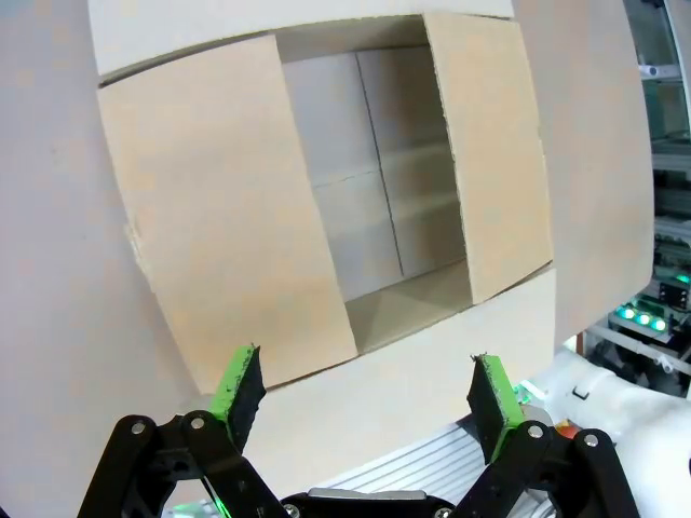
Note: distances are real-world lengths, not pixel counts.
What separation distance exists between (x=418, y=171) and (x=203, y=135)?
227 millimetres

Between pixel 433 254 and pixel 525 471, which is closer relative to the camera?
pixel 525 471

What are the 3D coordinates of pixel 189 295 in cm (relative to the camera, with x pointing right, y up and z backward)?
(-10.1, -1.0, -22.5)

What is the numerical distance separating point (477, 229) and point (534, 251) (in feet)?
0.236

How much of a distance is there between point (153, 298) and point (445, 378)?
0.257m

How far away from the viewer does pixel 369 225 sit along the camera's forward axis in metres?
0.363

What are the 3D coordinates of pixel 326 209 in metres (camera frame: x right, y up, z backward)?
(-0.024, 0.063, -0.350)

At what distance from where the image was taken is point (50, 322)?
0.271 m

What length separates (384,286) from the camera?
384mm

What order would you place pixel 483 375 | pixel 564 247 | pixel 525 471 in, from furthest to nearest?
1. pixel 564 247
2. pixel 483 375
3. pixel 525 471

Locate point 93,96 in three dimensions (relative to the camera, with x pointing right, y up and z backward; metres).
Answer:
(-0.224, 0.157, -0.257)

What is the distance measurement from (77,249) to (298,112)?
0.230m

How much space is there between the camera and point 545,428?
0.095m

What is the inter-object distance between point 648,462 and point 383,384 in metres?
0.414

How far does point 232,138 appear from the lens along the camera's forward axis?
0.212 m

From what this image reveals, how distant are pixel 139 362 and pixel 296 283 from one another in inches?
7.16

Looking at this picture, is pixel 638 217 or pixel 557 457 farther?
pixel 638 217

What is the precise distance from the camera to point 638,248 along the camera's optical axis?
1.885ft

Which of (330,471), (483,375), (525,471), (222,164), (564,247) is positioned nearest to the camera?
(525,471)

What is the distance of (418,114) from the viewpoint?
0.362m

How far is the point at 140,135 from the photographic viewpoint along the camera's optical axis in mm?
192

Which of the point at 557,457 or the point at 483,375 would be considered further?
the point at 483,375

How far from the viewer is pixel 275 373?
25.9 cm
